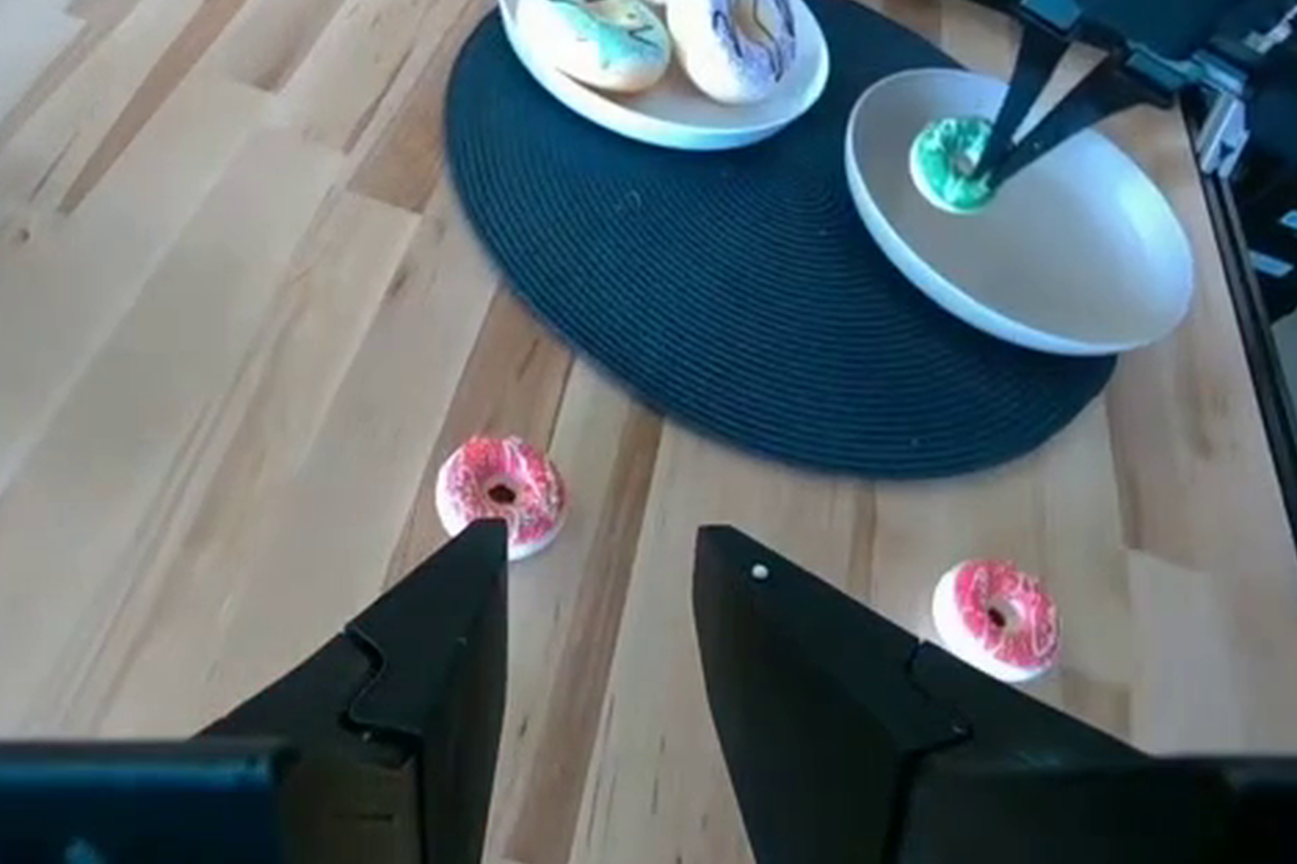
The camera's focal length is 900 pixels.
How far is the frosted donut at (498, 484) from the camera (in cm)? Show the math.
Physical size ~ 4.8 cm
Edge pixels: (443, 469), (560, 517)
Size in the image = sqrt((560 - 443)**2 + (517 - 469)**2) = 126 px
Depth = focal length * physical size / size in the image = 900 * 4.8 / 126 = 34.3 cm
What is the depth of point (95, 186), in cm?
38.8
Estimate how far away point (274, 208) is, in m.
0.404
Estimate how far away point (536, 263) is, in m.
0.418
